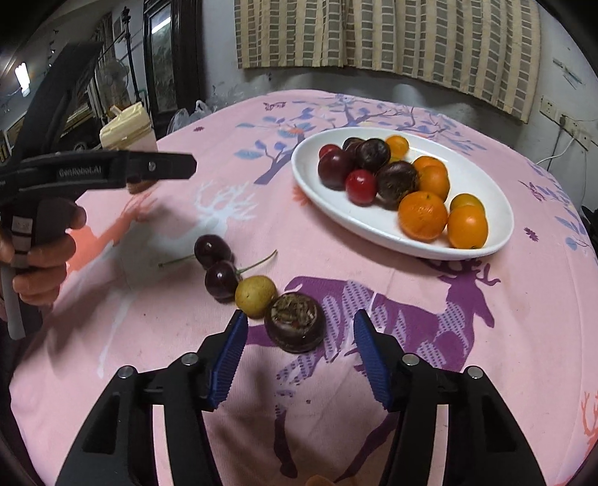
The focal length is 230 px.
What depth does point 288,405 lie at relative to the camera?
10.8 cm

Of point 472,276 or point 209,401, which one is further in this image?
point 472,276

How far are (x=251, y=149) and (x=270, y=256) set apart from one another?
0.22 meters

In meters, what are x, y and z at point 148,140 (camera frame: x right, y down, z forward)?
(-0.211, -0.147, 0.254)

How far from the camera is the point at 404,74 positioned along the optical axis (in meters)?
0.71

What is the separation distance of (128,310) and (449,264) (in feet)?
0.90

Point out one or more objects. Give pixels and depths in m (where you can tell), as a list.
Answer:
- dark rough-topped round fruit (295,323): 0.125 m
- yellow fruit (256,296): 0.138 m
- white oval ceramic plate (500,210)

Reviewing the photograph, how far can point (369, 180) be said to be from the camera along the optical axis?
0.20 metres

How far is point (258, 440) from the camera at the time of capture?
0.09 m

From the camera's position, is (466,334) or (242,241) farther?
(242,241)

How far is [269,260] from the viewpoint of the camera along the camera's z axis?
0.18 meters

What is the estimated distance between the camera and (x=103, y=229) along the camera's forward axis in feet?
0.75

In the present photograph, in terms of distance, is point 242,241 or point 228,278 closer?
point 228,278

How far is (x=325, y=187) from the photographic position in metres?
0.23

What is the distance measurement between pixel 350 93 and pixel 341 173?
38.73 inches

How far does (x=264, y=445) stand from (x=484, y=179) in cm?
35.2

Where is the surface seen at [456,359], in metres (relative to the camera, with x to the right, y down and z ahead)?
(0.104, 0.075, 0.112)

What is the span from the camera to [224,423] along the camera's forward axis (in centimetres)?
9.8
